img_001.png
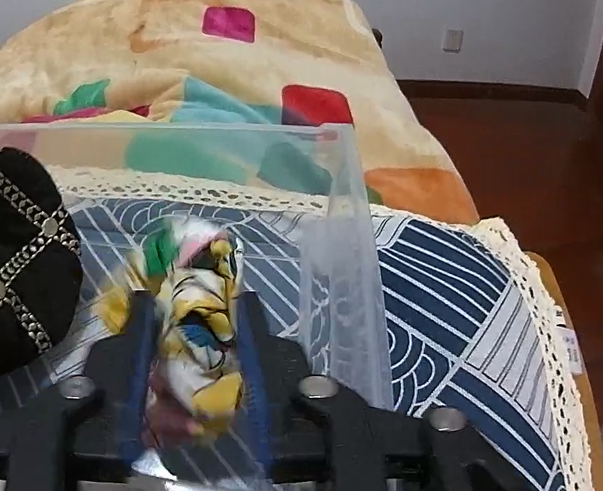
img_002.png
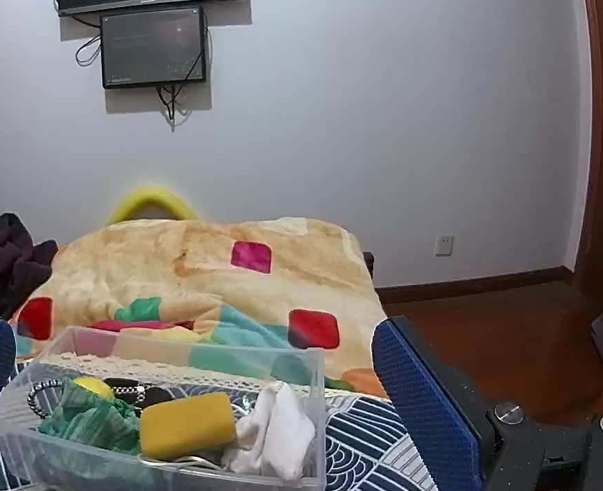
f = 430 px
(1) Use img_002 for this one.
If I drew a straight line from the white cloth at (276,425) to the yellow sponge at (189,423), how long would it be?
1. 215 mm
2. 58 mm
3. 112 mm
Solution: 2. 58 mm
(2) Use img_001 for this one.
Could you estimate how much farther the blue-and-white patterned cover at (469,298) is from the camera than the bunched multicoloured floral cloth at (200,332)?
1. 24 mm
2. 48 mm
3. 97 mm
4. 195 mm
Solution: 3. 97 mm
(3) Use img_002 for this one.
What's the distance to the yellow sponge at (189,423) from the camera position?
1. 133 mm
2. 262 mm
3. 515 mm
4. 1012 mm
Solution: 2. 262 mm
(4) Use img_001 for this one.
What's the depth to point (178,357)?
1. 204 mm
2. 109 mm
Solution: 2. 109 mm
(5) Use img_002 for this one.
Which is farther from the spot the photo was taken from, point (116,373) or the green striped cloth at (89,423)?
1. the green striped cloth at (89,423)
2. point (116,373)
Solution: 2. point (116,373)
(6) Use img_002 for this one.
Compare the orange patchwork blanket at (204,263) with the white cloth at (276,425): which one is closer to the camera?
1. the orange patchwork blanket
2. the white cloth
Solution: 2. the white cloth
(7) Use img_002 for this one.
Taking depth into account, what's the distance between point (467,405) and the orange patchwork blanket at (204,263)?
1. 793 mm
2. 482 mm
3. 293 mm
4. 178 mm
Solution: 1. 793 mm
